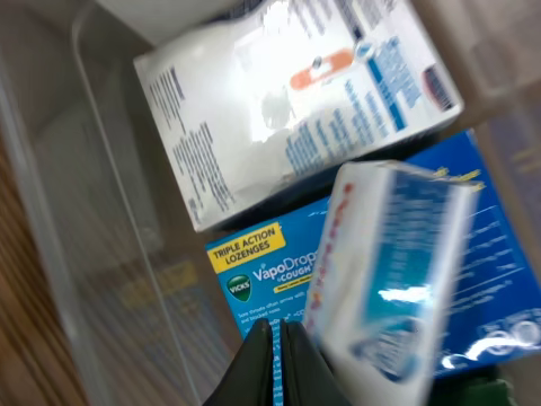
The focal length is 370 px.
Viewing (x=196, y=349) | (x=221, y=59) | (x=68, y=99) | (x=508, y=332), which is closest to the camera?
(x=508, y=332)

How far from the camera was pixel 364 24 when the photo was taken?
0.425 feet

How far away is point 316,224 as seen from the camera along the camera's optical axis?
0.140m

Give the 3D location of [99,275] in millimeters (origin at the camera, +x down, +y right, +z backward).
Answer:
(41, -97, -212)

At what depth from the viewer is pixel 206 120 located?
145 mm

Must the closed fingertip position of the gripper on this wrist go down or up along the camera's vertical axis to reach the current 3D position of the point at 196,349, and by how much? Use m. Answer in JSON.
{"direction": "down", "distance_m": 0.043}

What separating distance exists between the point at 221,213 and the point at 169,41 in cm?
7.8

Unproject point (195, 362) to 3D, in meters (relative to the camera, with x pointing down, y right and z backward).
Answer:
(0.085, -0.040, -0.196)

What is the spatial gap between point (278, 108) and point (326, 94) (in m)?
0.018

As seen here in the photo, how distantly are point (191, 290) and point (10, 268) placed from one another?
0.123 m

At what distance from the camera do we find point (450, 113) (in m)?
0.121

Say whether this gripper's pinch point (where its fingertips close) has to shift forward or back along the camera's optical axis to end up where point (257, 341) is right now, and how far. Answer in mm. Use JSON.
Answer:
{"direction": "back", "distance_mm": 17}

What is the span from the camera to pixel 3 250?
0.232m

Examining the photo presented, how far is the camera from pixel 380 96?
127 mm

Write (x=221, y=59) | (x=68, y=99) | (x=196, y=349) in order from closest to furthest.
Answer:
(x=221, y=59) → (x=196, y=349) → (x=68, y=99)

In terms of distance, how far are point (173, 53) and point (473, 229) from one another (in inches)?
5.30

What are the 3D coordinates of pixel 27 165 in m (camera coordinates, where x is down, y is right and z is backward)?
(-0.023, -0.148, -0.227)

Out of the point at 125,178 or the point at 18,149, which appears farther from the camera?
the point at 18,149

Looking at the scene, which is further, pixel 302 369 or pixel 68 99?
pixel 68 99

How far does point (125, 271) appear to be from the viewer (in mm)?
208

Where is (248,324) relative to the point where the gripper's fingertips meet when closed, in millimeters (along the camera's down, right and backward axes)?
(15, -13, -55)

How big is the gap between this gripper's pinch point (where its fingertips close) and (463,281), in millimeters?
72

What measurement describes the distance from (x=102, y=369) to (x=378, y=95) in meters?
0.207

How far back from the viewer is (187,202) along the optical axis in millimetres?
149

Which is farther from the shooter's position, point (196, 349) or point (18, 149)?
point (18, 149)

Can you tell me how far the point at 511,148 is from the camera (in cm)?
15.4

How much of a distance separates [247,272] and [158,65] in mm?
93
